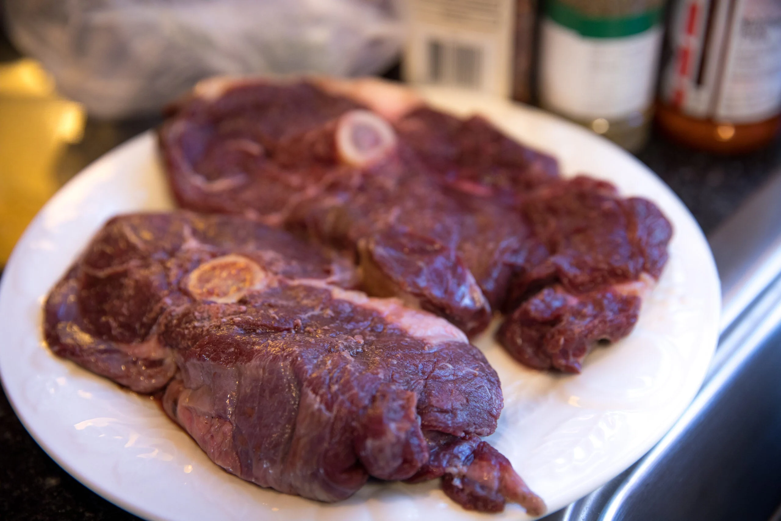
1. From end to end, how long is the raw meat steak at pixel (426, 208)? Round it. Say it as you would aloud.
Eighteen centimetres
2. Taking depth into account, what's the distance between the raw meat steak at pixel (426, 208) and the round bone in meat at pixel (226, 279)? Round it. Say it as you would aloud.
Eight centimetres
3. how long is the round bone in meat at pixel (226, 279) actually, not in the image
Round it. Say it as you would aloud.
Three centimetres
